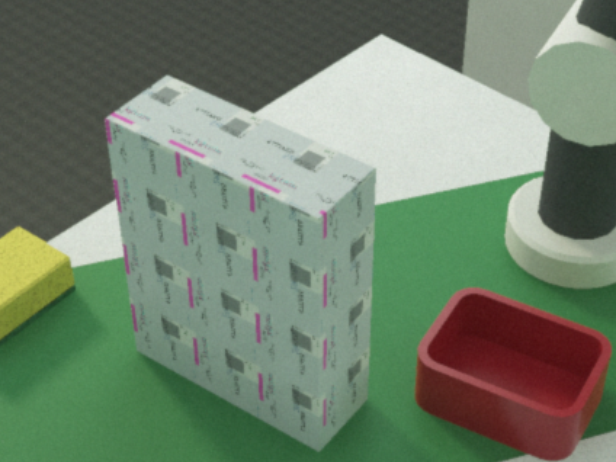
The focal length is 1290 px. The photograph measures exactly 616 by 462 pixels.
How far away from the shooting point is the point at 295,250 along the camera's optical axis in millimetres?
801

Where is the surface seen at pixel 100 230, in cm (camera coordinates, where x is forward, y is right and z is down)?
(109.5, -17.2, 0.0)

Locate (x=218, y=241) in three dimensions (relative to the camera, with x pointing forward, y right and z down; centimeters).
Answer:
(84.5, -5.8, 0.7)

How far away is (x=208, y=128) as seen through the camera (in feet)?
2.747

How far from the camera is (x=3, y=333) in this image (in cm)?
99.0

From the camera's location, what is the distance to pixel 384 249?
107.5 cm

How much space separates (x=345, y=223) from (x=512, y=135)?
43.3cm

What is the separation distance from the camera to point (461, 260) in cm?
106.4

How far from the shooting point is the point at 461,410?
919 mm

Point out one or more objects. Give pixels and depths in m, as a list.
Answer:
- box [246, 256]: 0.836 m
- sponge [2, 289]: 0.988 m
- tray [516, 365]: 0.971 m

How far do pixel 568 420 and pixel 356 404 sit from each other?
156 mm

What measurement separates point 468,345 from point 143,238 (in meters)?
0.266

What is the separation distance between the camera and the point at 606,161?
0.977m

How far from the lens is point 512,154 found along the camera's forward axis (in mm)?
1171
